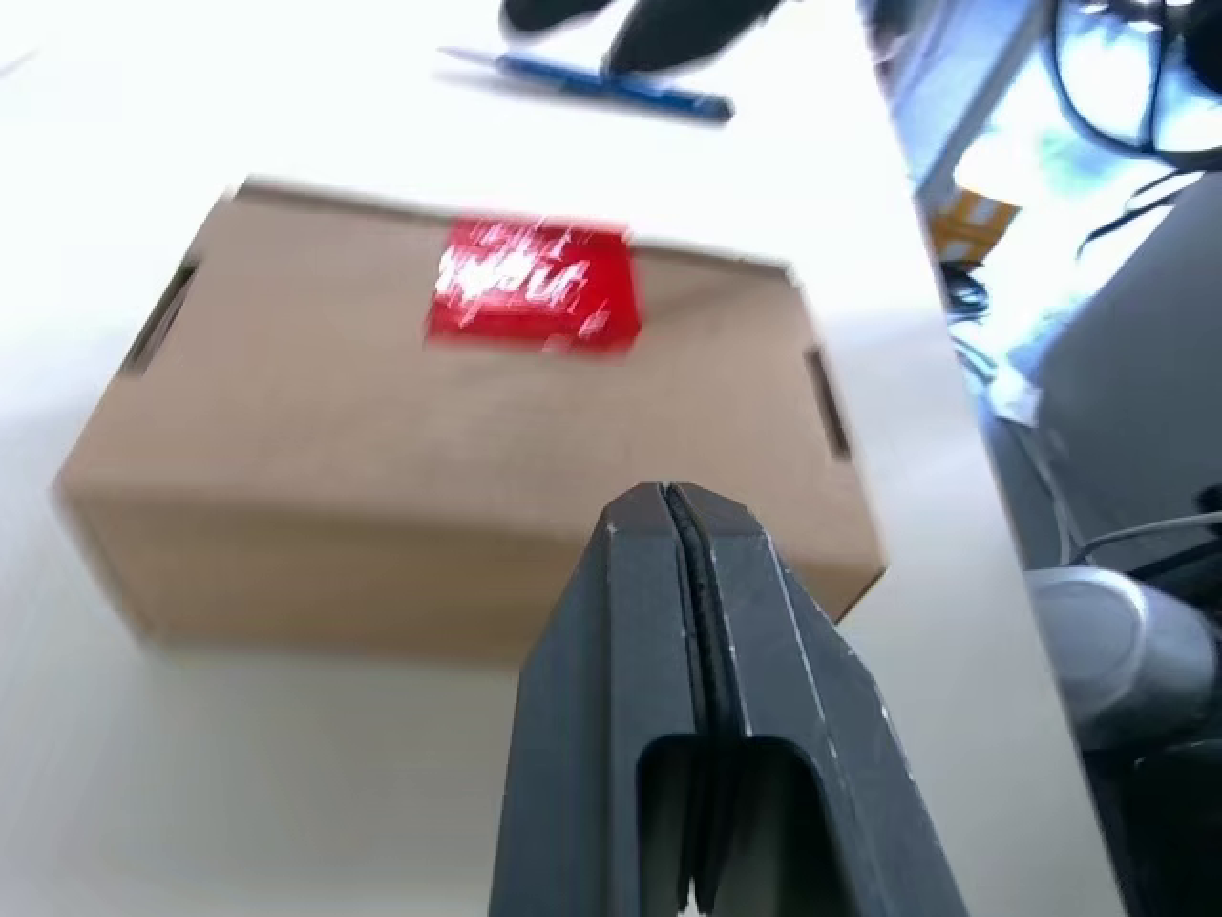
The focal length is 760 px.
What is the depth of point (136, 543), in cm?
14.7
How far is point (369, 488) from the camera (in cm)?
14.3
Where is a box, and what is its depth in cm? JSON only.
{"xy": [294, 472], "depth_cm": 14.3}
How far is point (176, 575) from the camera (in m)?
0.157
